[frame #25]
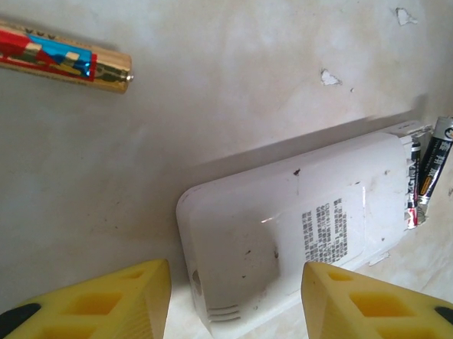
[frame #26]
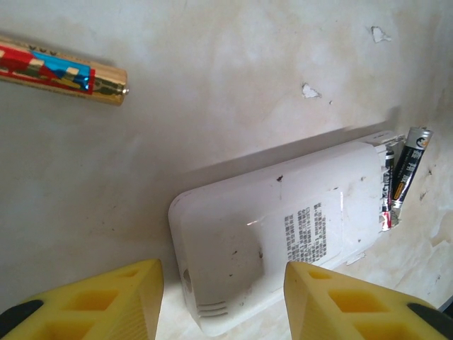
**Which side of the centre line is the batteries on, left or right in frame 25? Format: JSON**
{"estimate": "right"}

